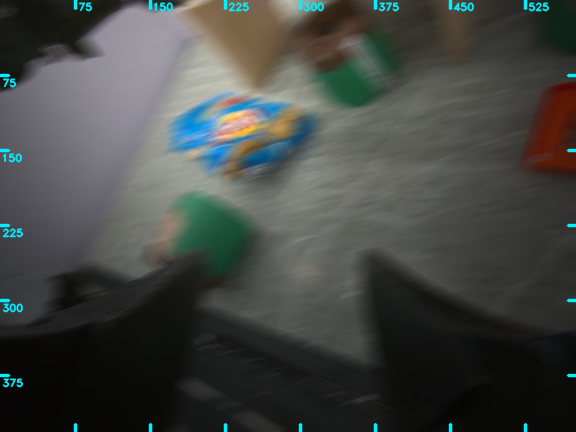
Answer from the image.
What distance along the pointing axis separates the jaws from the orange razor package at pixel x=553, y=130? 8.7 inches or so.
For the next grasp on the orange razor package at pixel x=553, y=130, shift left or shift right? The orange razor package at pixel x=553, y=130? right.
